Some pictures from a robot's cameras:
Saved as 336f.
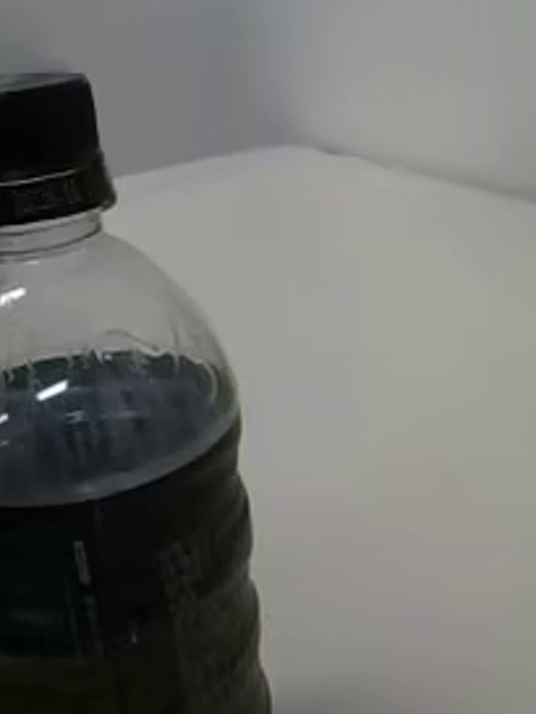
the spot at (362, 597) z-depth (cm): 34.0
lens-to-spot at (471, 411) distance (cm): 46.4
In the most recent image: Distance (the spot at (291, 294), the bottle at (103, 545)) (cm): 46.6
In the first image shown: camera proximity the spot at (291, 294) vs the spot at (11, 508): spot at (11, 508)
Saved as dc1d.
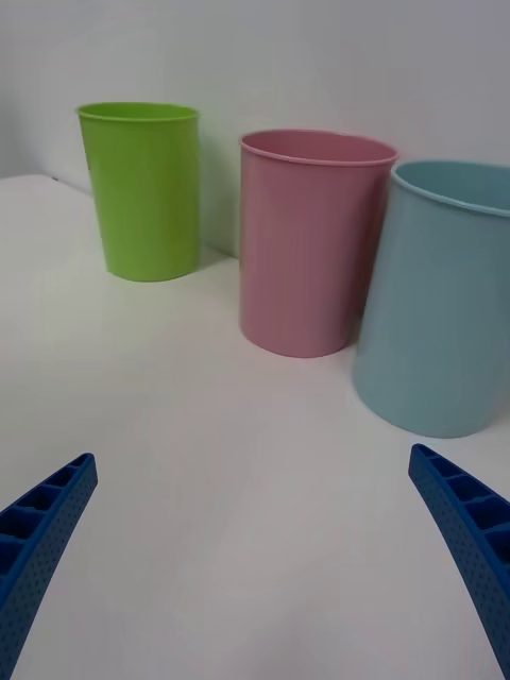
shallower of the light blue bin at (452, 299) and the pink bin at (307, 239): light blue bin
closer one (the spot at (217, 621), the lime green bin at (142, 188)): spot at (217, 621)
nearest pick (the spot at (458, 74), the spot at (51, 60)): spot at (458, 74)
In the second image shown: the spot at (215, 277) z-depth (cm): 64.3
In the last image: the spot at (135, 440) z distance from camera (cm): 38.0
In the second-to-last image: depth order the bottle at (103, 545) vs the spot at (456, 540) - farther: spot at (456, 540)
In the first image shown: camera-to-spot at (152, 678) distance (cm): 19.0
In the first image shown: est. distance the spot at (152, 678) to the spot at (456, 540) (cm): 19.9
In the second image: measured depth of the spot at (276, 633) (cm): 25.9
